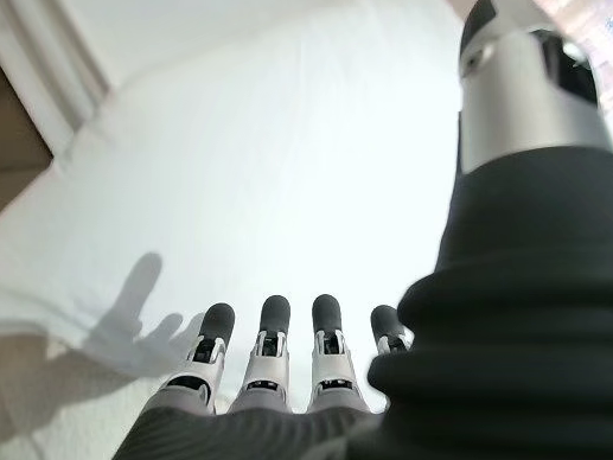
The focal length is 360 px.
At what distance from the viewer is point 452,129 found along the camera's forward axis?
1.866 ft

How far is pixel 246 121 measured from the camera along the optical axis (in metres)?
0.38

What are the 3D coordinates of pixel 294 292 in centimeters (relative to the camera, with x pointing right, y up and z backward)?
(-1.0, -5.4, -31.5)

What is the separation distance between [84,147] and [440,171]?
1.357ft

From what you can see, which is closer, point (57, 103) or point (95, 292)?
point (95, 292)

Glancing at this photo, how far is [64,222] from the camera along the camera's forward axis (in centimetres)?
28.9

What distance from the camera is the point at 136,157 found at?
0.32 meters

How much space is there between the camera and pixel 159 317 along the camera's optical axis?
0.29 meters

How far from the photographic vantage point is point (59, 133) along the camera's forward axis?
16.90 inches

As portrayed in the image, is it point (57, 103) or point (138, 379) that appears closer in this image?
point (138, 379)

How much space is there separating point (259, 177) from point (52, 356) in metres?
0.23

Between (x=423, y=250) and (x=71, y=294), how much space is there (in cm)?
32.9

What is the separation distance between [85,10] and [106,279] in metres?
0.32

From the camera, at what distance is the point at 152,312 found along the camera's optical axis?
0.28 metres

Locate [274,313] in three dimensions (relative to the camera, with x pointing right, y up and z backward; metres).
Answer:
(-0.013, -0.034, -0.150)

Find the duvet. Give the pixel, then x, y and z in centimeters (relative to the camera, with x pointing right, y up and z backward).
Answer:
(254, 167), at (-5.1, 6.1, -35.5)

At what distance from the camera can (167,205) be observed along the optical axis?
31.1cm
